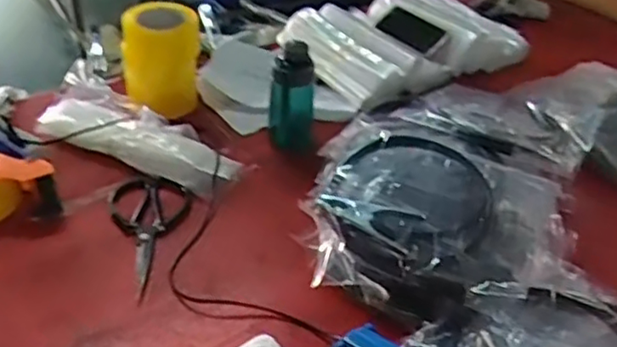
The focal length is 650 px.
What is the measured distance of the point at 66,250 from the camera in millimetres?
859

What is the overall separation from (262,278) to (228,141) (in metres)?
0.301

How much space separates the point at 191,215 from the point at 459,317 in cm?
39.8

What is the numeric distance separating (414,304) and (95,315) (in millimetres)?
378

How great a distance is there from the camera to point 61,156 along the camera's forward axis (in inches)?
38.99

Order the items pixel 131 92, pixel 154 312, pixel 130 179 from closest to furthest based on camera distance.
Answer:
pixel 154 312 → pixel 130 179 → pixel 131 92

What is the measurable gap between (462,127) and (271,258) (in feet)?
1.238

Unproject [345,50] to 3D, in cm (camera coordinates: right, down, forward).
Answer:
(7.1, -23.6, 124.5)

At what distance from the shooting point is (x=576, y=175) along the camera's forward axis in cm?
94.9

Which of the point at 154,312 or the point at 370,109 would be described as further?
the point at 370,109

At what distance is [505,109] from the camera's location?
108.2 centimetres

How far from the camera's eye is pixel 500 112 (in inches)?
42.00

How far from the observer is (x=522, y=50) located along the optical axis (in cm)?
127.4

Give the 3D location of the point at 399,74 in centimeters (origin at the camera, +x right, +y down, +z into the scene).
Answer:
(16.6, -18.1, 118.3)

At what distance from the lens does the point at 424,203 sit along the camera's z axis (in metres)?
0.866

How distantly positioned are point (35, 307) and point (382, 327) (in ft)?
1.357

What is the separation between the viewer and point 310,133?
110.5 centimetres

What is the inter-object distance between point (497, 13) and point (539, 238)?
81.2 centimetres

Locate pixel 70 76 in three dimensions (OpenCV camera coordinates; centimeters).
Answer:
(-53.2, -21.8, 145.9)

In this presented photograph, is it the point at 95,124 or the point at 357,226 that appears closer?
the point at 357,226

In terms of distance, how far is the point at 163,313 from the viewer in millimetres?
784

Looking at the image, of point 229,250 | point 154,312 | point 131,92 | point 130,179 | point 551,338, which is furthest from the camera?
point 131,92

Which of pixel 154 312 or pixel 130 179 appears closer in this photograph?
pixel 154 312
